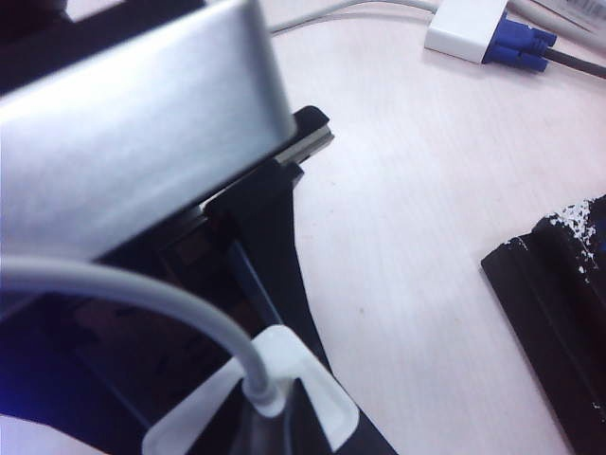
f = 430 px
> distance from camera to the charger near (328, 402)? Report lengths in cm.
The charger near (328, 402) sits about 9.5 centimeters away.
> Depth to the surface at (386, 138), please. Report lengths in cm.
Roughly 23.7 centimeters.
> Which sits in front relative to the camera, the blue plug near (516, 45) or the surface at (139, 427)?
It looks like the surface at (139, 427) is nearer.
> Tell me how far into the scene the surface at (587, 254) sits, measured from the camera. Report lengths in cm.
Close to 16.7 centimeters.
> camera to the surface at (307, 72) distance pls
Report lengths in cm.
The depth is 25.8 centimeters.
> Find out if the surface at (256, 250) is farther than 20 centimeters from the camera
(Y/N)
N
